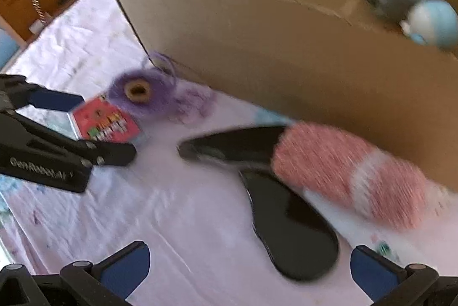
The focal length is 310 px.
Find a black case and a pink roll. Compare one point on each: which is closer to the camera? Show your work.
Black case: at (287, 222), depth ≈ 18.2 cm
Pink roll: at (350, 175), depth ≈ 14.0 cm
Comparison: 14.0 < 18.2
Answer: pink roll
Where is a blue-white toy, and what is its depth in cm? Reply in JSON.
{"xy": [435, 22], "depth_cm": 20.3}
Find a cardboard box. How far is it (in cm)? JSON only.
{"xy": [346, 62], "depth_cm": 13.9}
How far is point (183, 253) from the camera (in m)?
0.19
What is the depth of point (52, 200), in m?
0.23
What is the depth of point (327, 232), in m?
0.17
